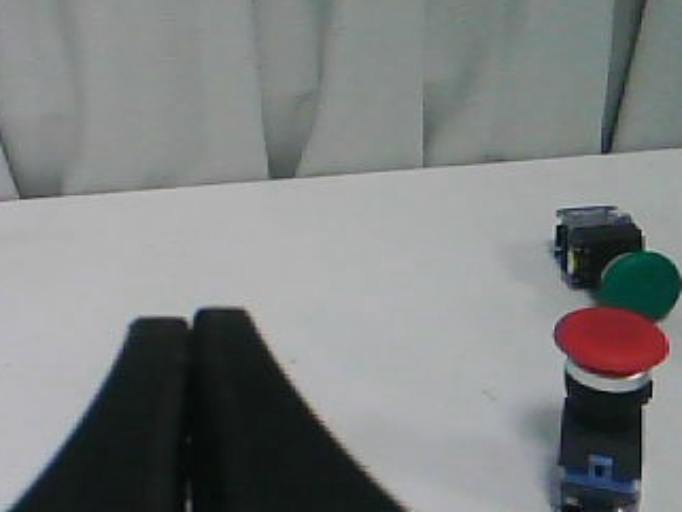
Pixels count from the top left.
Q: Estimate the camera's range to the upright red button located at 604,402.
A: About 41.6 centimetres
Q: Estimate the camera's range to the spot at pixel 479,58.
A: About 67.2 centimetres
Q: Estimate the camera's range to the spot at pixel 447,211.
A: About 67.3 centimetres
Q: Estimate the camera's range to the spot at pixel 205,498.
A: About 10.1 centimetres
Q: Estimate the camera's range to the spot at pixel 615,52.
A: About 68.5 centimetres
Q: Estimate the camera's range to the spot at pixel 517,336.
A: About 55.9 centimetres
